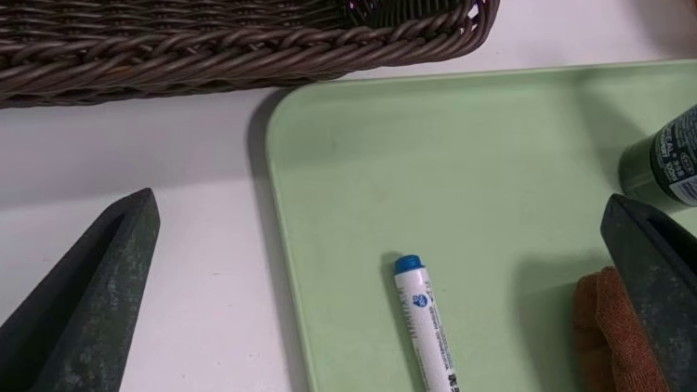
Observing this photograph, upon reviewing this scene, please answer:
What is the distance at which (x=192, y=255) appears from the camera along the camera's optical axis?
283mm

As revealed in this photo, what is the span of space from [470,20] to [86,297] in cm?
20.0

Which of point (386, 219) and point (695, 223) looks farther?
point (695, 223)

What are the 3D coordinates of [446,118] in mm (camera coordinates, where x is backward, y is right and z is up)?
(-345, 55, 43)

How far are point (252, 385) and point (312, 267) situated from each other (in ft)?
0.21

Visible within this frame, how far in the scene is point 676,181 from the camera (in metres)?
0.33

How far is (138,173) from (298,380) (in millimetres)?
126

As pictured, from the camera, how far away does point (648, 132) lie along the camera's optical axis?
1.263ft

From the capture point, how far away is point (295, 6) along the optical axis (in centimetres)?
32.5

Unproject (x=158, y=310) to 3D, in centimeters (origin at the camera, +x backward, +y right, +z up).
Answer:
(-27.1, -8.8, -5.3)

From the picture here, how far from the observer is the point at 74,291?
9.0 centimetres

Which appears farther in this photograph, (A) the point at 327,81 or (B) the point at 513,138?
(B) the point at 513,138

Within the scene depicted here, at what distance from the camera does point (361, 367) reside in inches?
11.31

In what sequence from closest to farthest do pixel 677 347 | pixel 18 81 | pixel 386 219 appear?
pixel 677 347
pixel 18 81
pixel 386 219

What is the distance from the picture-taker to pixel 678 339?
3.85 inches

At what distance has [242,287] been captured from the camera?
0.28 m

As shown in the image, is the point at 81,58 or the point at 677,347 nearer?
the point at 677,347

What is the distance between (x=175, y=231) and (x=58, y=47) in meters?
0.11

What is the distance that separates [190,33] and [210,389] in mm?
156

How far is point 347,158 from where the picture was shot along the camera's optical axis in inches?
12.57

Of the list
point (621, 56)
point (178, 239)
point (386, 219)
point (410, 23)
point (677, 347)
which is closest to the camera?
point (677, 347)

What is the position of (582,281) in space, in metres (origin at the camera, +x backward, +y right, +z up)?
(-0.308, 0.120, -0.044)

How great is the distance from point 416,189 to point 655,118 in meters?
0.18
